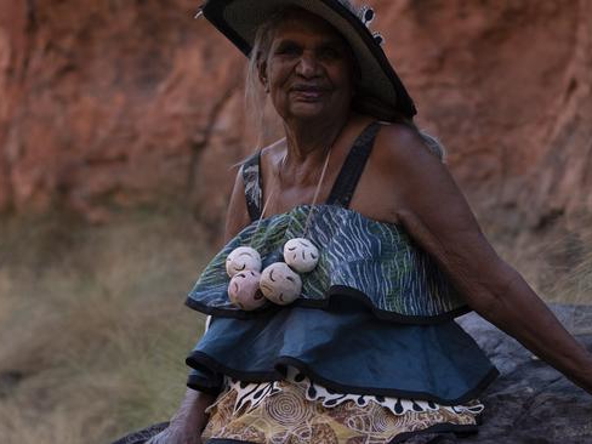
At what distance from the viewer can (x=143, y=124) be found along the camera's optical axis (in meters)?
17.3

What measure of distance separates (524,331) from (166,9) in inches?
464

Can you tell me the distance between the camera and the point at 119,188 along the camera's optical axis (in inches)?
695

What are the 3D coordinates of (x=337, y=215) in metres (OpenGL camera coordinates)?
(0.10, 0.02, -5.90)

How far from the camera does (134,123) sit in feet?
57.0

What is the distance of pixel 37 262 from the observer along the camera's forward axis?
17919 millimetres

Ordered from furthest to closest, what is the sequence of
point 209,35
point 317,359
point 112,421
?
point 209,35
point 112,421
point 317,359

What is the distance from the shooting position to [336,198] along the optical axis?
5.98m

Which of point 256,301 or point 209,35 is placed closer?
point 256,301

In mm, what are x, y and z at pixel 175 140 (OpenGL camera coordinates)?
(-871, 591, -17248)

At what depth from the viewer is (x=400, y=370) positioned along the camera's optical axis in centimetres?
565

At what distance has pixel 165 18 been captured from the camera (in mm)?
17280

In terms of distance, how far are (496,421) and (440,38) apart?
928 centimetres

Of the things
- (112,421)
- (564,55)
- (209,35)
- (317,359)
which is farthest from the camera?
(209,35)

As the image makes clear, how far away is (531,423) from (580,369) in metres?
0.22

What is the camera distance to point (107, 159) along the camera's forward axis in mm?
17583

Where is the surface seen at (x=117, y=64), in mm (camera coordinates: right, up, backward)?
(-1308, 1149, -17488)

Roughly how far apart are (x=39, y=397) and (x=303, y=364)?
8.31m

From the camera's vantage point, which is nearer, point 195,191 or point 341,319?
point 341,319

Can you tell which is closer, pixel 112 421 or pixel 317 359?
pixel 317 359

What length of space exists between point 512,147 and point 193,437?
28.9 feet

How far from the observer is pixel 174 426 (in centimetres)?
613

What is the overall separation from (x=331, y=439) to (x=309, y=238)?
0.64 metres
